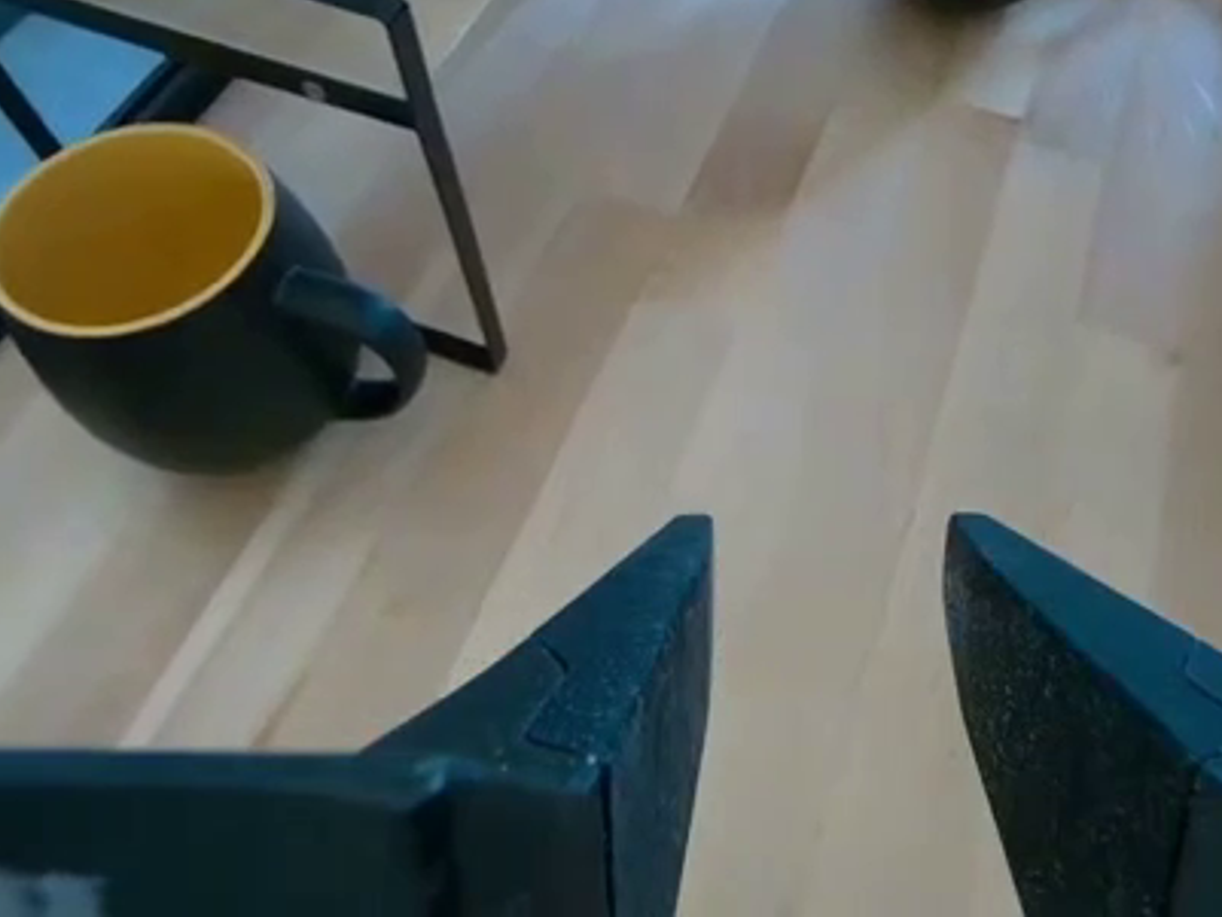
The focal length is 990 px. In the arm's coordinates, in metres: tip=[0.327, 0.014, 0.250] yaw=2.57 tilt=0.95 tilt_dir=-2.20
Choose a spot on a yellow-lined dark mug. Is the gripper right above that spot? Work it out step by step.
Yellow-lined dark mug: at (193, 324)
Going straight down, the gripper lands at: (712, 881)
Error right in the image: about -0.165 m
Error up in the image: about 0.136 m
Image right, in the arm's axes = (cos(yaw), sin(yaw)) = (cos(2.57), sin(2.57)) = (-0.841, 0.541)
Image up, in the arm's axes = (-sin(yaw), cos(yaw)) = (-0.541, -0.841)
Move = error right * image right + error up * image up = -0.165 * (-0.841, 0.541) + 0.136 * (-0.541, -0.841) = (0.065, -0.204) m
Target = tip + move = (0.327, 0.014) + (0.065, -0.204) = (0.392, -0.190) m
Distance to move = sqrt(0.065^2 + (-0.204)^2) = 0.214 m
Lined up (within 0.02 m)? 0.214 >= 0.02, so no
